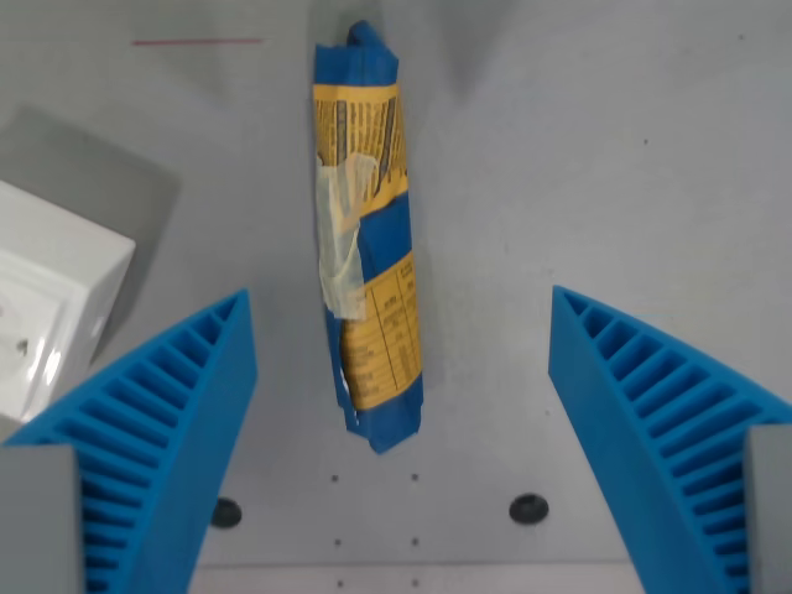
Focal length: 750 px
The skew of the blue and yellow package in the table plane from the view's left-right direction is 85 degrees.
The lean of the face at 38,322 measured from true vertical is 88 degrees.
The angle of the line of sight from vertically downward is 23 degrees.
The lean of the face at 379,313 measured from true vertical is 47 degrees.
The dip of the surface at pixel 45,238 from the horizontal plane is 88 degrees.
